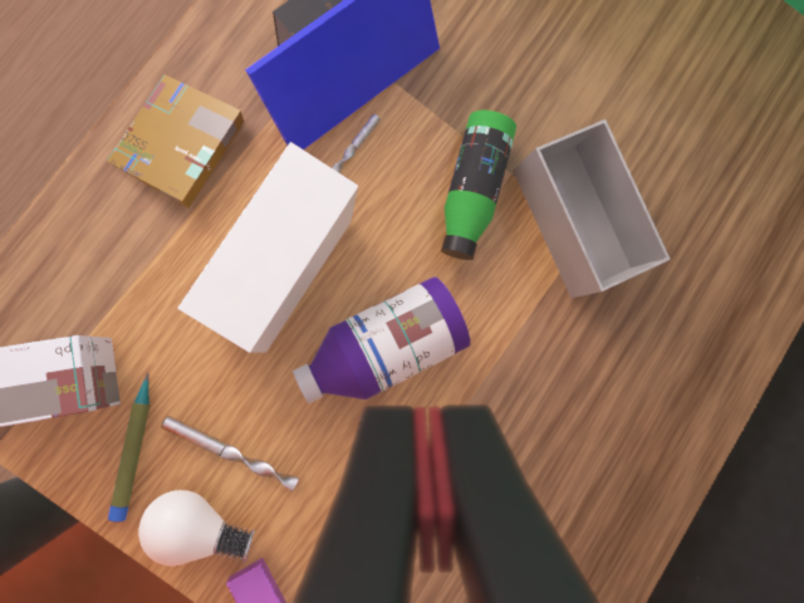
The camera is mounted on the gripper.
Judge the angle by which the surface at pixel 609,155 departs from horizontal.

Around 90°

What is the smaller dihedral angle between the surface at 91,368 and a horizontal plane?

Around 90°

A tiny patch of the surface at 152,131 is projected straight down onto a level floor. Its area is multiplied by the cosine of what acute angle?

Around 17°

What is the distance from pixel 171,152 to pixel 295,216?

Around 17 centimetres

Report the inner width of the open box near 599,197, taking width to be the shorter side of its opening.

Around 6 centimetres

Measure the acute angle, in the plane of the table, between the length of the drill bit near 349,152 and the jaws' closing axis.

Around 54°

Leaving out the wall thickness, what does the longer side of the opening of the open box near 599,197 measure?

Around 13 centimetres

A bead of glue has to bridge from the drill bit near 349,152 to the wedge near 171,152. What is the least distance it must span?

Around 9 centimetres

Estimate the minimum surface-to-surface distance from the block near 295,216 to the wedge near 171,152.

Around 7 centimetres

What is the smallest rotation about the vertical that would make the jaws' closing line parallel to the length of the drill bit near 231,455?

Around 27°

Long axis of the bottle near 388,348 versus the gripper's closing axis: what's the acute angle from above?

Around 26°

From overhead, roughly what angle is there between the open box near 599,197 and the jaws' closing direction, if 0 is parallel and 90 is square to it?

Around 66°

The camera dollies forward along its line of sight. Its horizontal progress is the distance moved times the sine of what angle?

Around 9°

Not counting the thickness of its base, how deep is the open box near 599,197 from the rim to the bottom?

Around 6 centimetres

